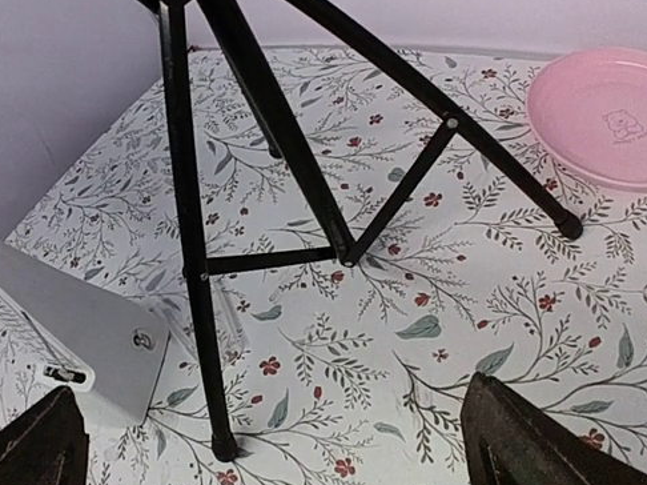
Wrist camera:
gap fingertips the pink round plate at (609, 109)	43.5 centimetres
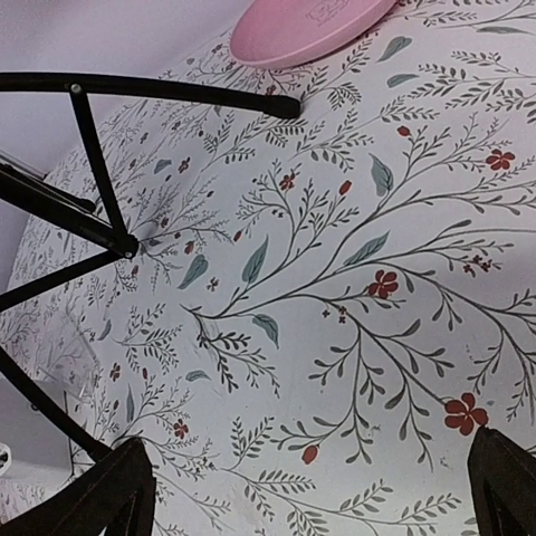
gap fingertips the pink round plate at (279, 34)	37.3 centimetres
